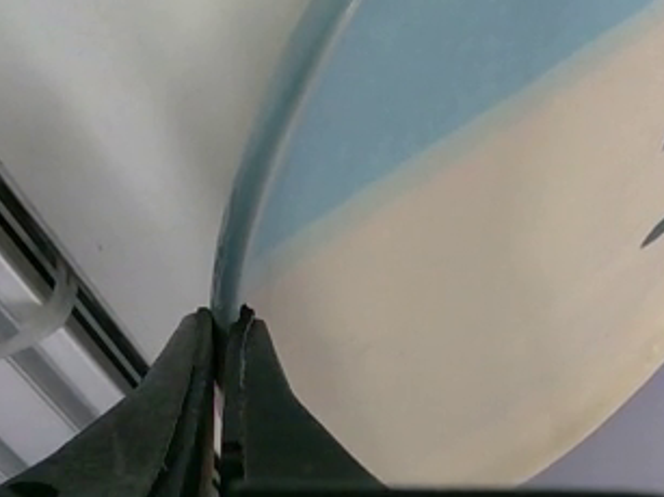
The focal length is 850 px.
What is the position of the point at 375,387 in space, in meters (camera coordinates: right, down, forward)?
(0.010, 0.033, 0.207)

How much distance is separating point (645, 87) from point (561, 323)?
0.073 m

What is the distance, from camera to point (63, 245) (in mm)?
220

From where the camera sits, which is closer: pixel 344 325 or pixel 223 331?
pixel 223 331

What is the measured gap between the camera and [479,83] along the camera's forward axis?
173 mm

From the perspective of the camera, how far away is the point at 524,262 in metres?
0.226

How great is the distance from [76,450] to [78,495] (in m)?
0.015

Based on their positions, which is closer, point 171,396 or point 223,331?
point 171,396

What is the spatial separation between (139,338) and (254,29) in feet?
0.327

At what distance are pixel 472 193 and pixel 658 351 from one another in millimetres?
121

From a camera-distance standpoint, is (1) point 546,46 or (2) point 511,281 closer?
(1) point 546,46

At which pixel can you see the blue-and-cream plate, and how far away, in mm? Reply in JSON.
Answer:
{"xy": [587, 126], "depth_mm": 207}

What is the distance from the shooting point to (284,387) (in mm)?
108

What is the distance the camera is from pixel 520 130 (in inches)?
7.57

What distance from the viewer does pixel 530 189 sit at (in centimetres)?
20.9

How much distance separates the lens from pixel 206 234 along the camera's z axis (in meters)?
0.231

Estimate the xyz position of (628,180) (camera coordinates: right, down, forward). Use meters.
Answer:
(0.077, -0.018, 0.228)

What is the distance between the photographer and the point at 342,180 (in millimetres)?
157
